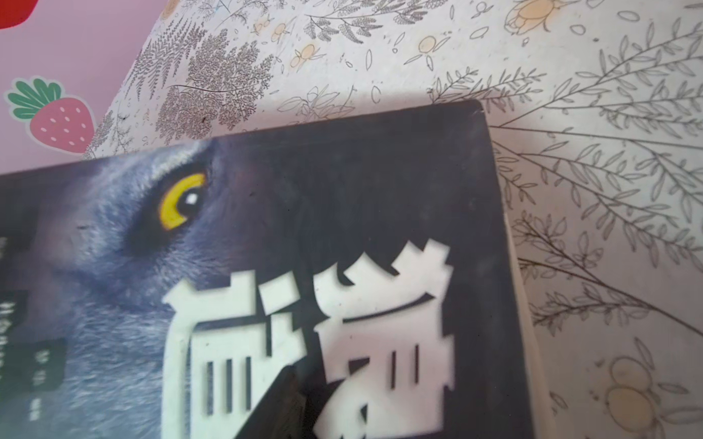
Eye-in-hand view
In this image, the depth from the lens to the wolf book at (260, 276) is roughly 0.114 meters.
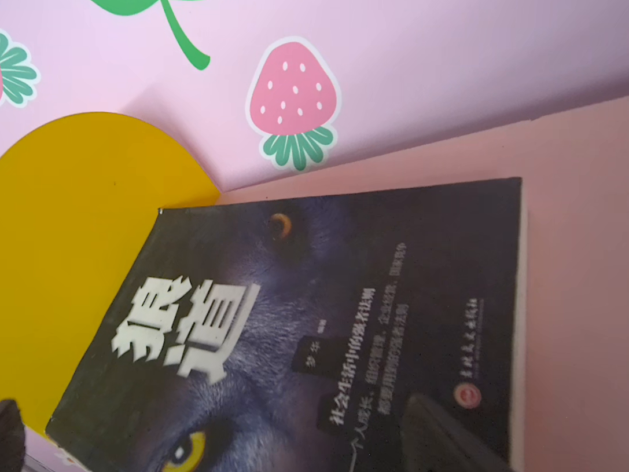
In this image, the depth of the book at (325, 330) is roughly 0.157 meters.
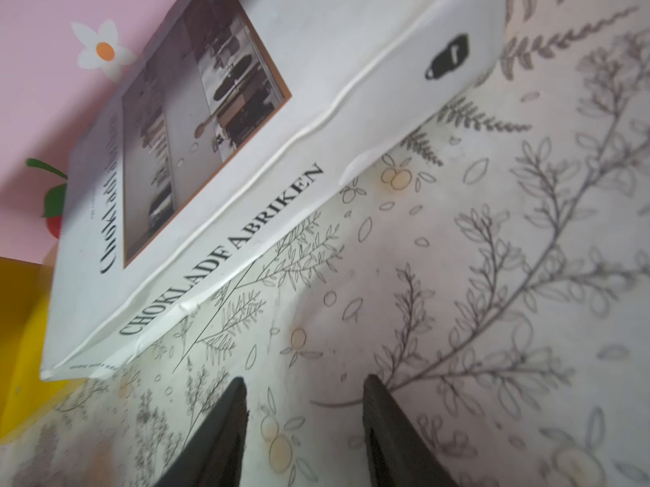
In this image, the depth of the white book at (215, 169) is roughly 0.110 meters.
